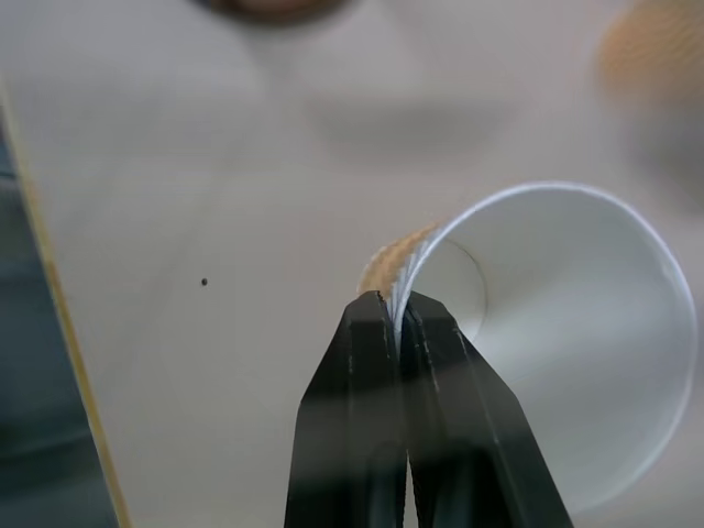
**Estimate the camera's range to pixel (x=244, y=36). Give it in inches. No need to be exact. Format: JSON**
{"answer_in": 7}

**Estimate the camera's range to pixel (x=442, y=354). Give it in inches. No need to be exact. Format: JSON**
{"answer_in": 3}

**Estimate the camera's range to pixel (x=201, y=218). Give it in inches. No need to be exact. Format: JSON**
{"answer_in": 8}

